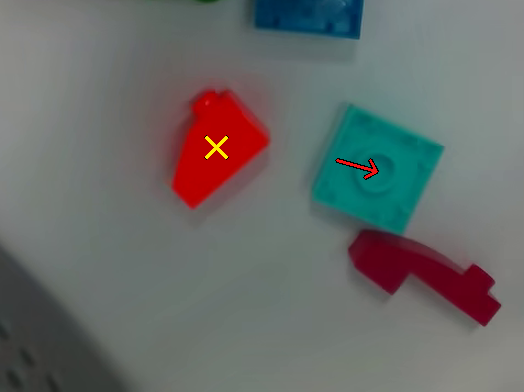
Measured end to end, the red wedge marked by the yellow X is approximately 31 mm.
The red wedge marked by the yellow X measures 20 mm across.
